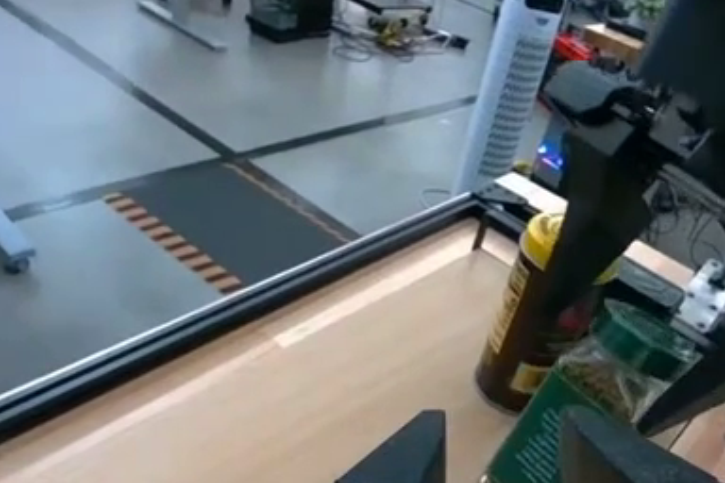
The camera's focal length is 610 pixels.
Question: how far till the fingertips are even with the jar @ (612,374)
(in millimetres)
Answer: 125 mm

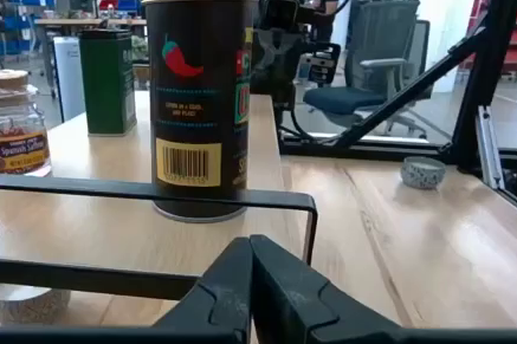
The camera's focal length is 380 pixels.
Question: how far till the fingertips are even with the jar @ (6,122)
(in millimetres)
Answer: 182 mm

